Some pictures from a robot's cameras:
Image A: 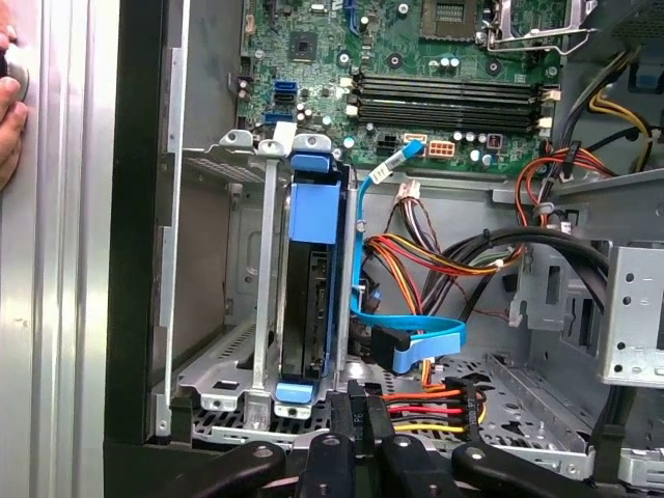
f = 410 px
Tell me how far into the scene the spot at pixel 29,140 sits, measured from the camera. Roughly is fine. 35 cm
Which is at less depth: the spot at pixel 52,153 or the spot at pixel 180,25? the spot at pixel 180,25
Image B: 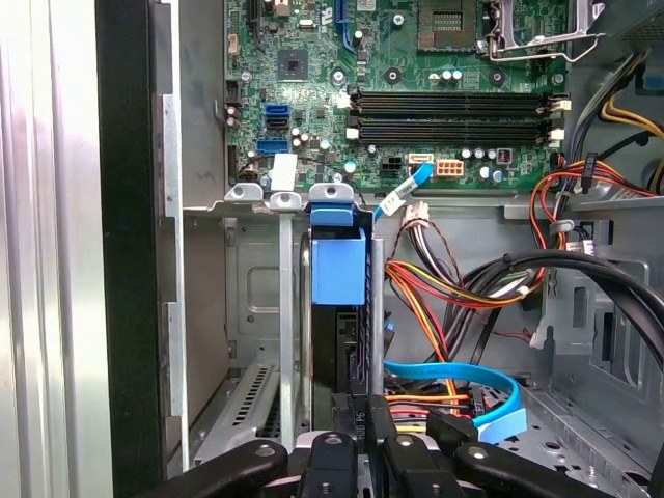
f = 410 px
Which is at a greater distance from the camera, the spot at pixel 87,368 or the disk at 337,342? the spot at pixel 87,368
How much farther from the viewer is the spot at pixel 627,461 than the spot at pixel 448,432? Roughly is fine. 9 cm
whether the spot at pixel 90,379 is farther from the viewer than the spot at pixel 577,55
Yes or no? yes
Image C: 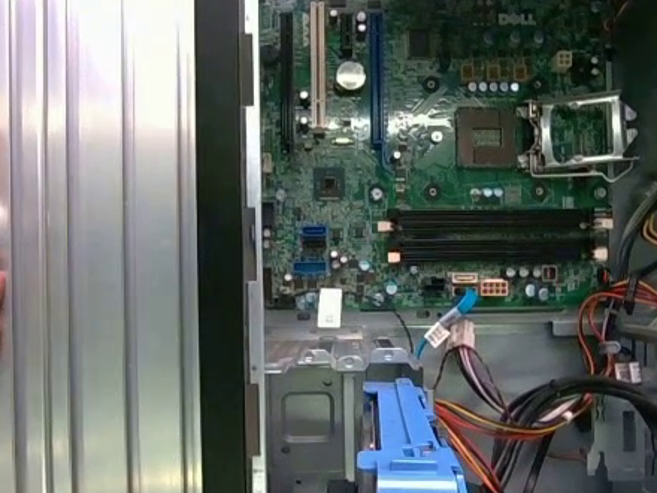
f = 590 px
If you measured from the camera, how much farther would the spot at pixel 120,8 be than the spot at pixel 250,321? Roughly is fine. 18 cm
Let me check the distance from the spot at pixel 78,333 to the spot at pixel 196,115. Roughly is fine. 24 cm
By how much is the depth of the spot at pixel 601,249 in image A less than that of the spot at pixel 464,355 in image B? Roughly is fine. 8 cm
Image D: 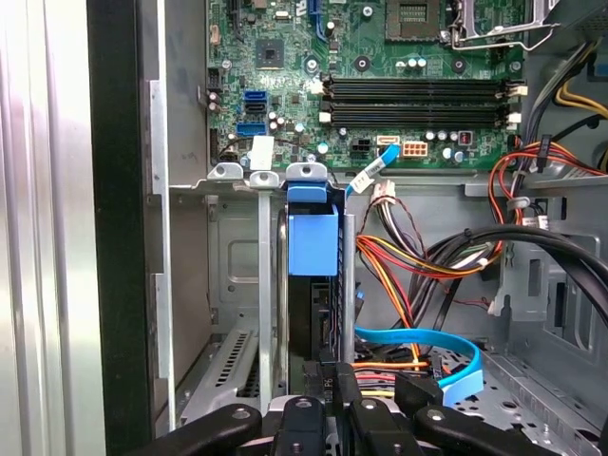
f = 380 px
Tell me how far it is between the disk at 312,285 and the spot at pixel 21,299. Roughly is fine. 30 cm
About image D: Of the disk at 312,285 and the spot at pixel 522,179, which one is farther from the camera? the spot at pixel 522,179
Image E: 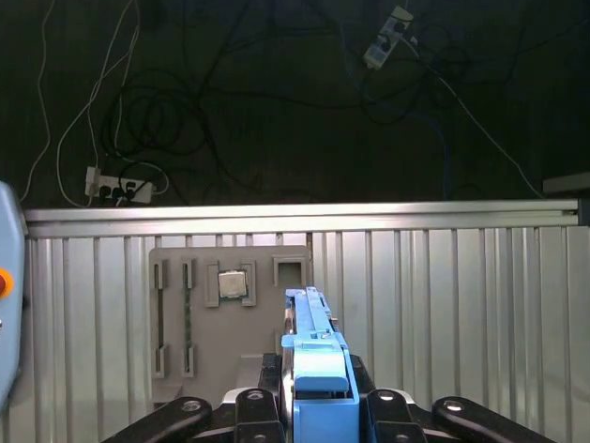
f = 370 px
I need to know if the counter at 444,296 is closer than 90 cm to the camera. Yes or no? yes
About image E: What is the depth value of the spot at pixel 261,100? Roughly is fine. 131 cm
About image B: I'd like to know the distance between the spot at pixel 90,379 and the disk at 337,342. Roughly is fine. 27 cm
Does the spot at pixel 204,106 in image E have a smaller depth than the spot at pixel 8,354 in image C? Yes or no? no
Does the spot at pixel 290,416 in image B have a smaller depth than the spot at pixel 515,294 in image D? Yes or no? yes
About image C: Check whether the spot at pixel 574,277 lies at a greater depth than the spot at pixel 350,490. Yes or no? yes
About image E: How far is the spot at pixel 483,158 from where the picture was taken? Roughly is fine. 137 cm
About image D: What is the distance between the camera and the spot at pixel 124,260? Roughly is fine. 15 cm
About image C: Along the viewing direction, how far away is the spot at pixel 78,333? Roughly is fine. 43 cm
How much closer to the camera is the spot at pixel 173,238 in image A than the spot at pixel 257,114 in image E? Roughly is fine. 113 cm
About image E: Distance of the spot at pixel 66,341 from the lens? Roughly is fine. 47 cm
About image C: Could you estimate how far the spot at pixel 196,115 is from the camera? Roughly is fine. 26 cm
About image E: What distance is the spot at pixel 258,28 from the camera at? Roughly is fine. 131 cm
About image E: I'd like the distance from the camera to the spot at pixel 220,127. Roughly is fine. 130 cm
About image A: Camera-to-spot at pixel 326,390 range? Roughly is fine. 20 cm
